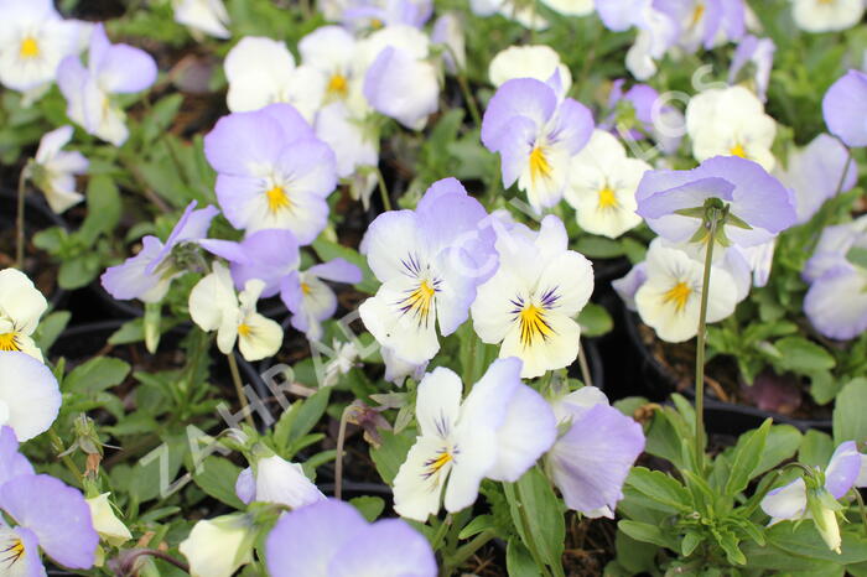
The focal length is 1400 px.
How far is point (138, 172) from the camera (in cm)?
56.5
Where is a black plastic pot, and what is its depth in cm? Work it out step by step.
Position in the image: (712, 406)
Edges: (623, 317), (829, 431)
Apparent size = √((829 − 623)² + (431 − 317)²) = 235 px
True size ≈ 8.2 cm
Distance = focal length × true size ÷ apparent size = 1400 × 8.2 ÷ 235 = 48.9 cm
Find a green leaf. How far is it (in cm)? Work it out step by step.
Position in the image: (747, 458)
Edges: (730, 494), (766, 419)
Apparent size = √((766 − 730)² + (494 − 419)²) = 83 px
True size ≈ 2.3 cm
Distance = focal length × true size ÷ apparent size = 1400 × 2.3 ÷ 83 = 38.8 cm
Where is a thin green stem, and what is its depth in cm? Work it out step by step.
Position in the image: (702, 347)
Edges: (697, 471), (715, 211)
Apparent size = √((715 − 697)² + (471 − 211)²) = 261 px
True size ≈ 7.1 cm
Distance = focal length × true size ÷ apparent size = 1400 × 7.1 ÷ 261 = 38.1 cm
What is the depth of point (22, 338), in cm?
37.4
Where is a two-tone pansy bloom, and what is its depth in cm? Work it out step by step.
Position in the image: (426, 270)
Edges: (394, 352), (458, 183)
Apparent size = √((458 − 394)² + (352 − 183)²) = 181 px
True size ≈ 4.6 cm
Distance = focal length × true size ÷ apparent size = 1400 × 4.6 ÷ 181 = 35.6 cm
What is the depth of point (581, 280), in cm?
36.0
